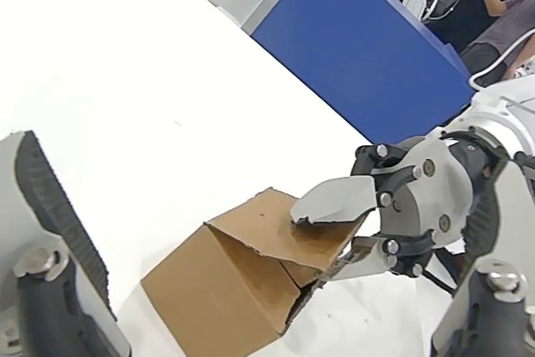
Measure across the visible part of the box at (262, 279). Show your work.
Actual span ≈ 7.7 cm
Endpoints: (210, 220), (294, 315)
Span in the image = √((294 − 210)² + (315 − 220)²) = 127 px
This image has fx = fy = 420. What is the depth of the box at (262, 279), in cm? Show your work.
Distance = focal length × actual span ÷ span in the image = 420 × 7.7 ÷ 127 = 25.5 cm
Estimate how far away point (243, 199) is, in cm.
42.0
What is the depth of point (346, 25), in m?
1.146
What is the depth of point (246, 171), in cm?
45.1
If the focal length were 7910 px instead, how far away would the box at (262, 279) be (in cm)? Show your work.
Distance = focal length × actual span ÷ span in the image = 7910 × 7.7 ÷ 127 = 479.6 cm
